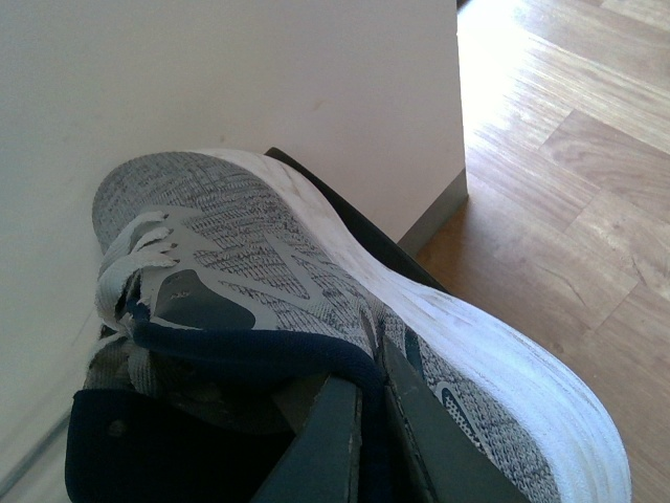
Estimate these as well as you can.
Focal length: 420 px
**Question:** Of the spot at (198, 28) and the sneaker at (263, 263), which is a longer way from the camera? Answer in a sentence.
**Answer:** I think the spot at (198, 28).

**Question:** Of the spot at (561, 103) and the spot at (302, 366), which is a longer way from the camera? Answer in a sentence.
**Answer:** I think the spot at (561, 103).

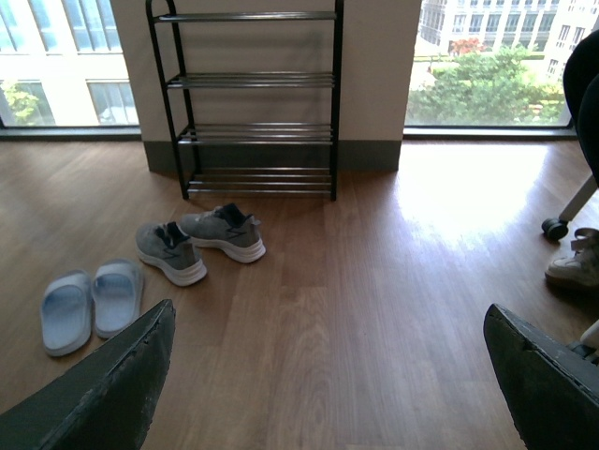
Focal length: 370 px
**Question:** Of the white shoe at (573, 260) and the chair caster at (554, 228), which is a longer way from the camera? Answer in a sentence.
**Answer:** I think the chair caster.

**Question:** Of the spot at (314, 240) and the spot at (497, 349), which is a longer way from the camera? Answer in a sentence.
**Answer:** I think the spot at (314, 240).

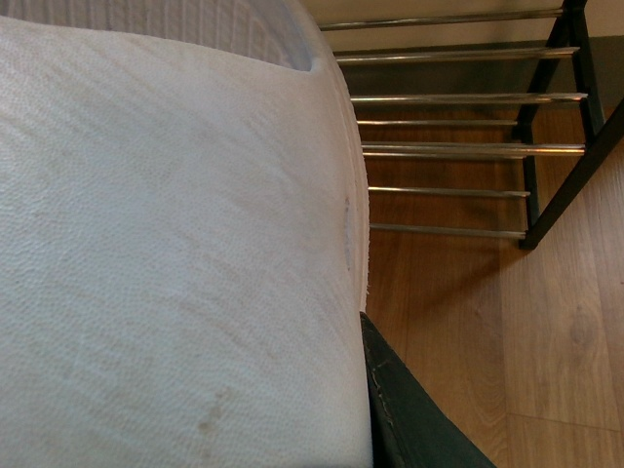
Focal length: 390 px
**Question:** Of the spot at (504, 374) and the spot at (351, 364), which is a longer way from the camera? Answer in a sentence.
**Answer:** I think the spot at (504, 374).

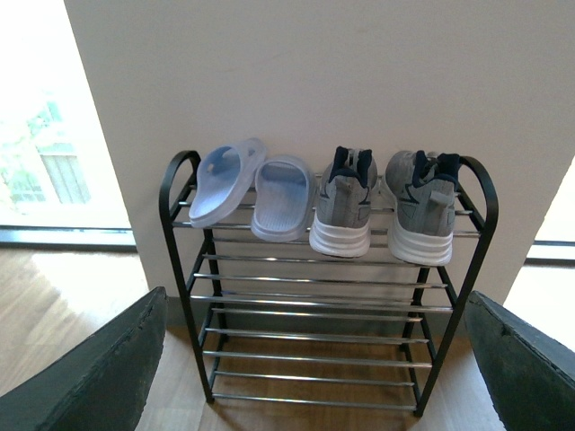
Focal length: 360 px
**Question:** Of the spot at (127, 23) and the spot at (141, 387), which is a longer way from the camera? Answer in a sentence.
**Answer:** I think the spot at (127, 23).

